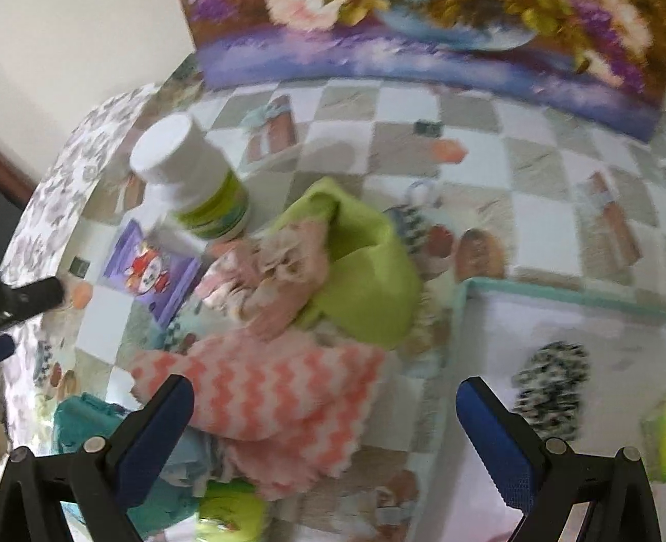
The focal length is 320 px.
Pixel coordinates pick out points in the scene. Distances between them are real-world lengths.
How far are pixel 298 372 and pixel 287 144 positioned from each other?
0.719ft

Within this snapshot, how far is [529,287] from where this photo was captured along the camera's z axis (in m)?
0.169

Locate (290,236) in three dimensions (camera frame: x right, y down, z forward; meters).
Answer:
(-0.028, -0.022, 0.205)

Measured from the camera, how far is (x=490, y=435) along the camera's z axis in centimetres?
7.7

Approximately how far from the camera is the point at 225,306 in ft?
0.688

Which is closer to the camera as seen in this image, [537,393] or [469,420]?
[469,420]

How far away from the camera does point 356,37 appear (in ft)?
0.902

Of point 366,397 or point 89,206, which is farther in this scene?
point 89,206

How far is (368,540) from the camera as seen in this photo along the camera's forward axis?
0.148m

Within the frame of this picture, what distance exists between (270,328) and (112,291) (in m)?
0.184

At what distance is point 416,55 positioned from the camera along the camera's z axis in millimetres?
276

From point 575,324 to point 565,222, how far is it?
0.087 metres

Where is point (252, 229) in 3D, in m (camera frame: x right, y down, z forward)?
(-0.066, -0.035, 0.254)

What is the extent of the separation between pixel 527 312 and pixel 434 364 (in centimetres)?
7.5

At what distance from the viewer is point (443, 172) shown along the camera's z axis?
24.4 centimetres

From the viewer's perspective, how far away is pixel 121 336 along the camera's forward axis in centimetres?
23.3

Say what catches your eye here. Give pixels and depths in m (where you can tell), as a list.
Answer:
- pink-and-white zigzag cloth [276, 406]: 0.147 m
- white-capped green bottle [193, 179]: 0.185 m
- lime-green cloth [362, 276]: 0.199 m
- purple snack packet [152, 272]: 0.231 m
- flower painting [419, 9]
- green pack [228, 524]: 0.143 m

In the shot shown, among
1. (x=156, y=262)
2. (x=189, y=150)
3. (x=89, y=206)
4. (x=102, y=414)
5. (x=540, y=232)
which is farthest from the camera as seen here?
(x=89, y=206)
